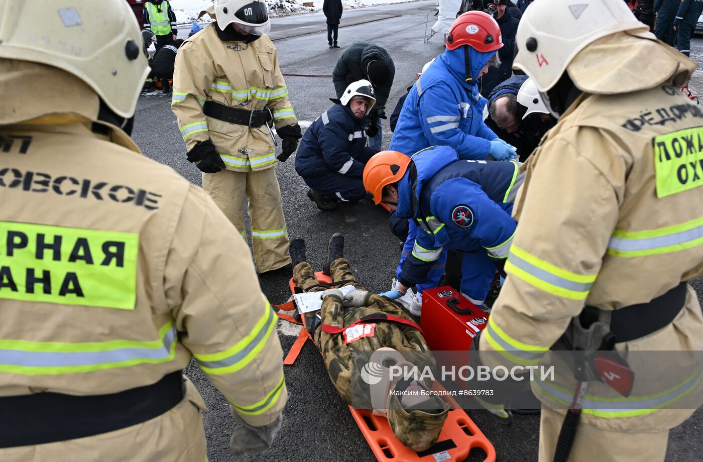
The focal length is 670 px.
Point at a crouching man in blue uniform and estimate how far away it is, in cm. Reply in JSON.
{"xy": [449, 214], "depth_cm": 295.6}
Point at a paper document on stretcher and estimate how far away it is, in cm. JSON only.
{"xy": [316, 300], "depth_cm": 330.0}
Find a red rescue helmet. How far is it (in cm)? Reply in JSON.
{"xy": [474, 32], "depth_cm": 359.4}
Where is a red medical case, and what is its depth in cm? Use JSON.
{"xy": [450, 319], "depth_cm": 304.6}
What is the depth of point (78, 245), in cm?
165.7
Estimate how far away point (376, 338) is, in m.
2.906
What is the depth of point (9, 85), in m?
1.605
